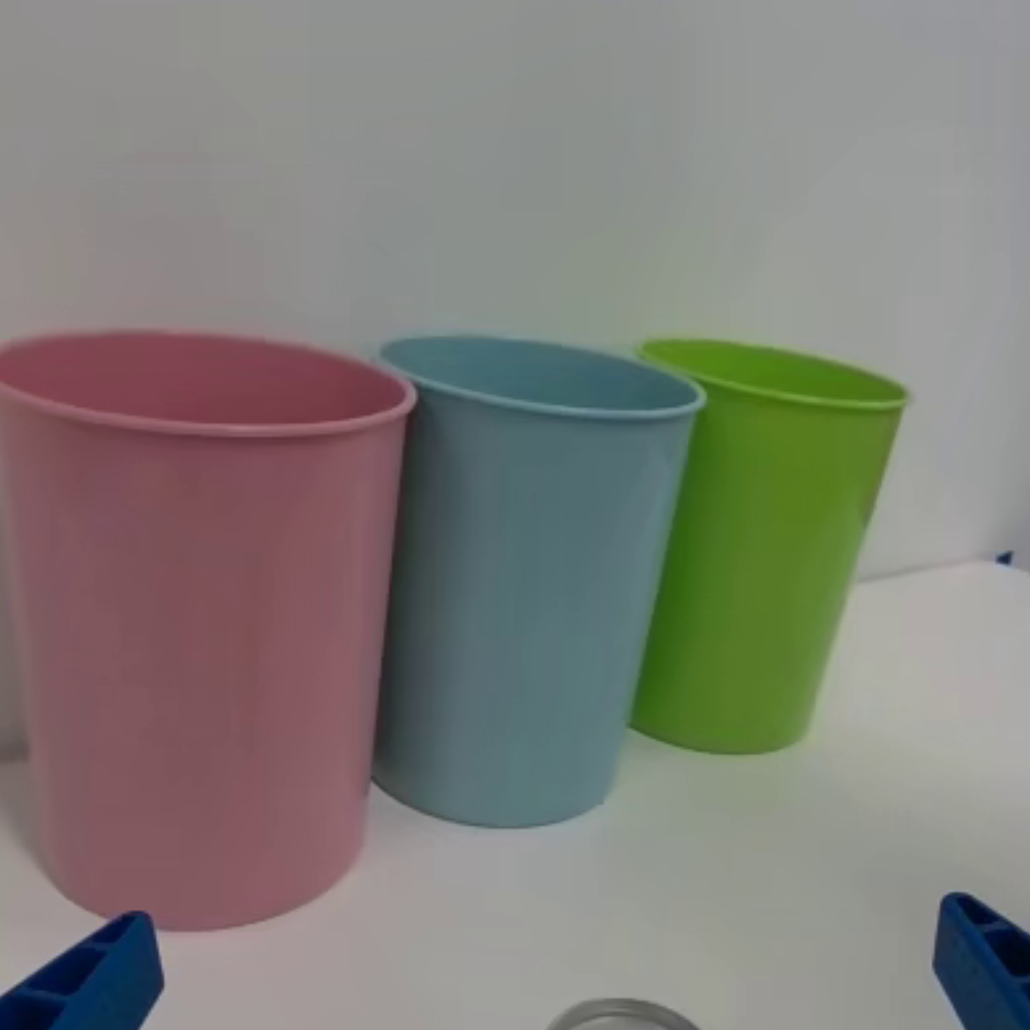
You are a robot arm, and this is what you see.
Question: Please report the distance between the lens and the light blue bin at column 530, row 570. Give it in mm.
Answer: ~476 millimetres

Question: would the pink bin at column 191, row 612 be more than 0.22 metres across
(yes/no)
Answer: no

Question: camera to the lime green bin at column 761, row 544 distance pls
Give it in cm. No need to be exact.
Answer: ~58 centimetres

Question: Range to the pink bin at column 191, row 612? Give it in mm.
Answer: ~378 millimetres

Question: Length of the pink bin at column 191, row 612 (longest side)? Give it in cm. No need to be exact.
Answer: ~27 centimetres

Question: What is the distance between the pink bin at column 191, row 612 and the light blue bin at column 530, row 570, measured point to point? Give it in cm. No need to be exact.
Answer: ~16 centimetres

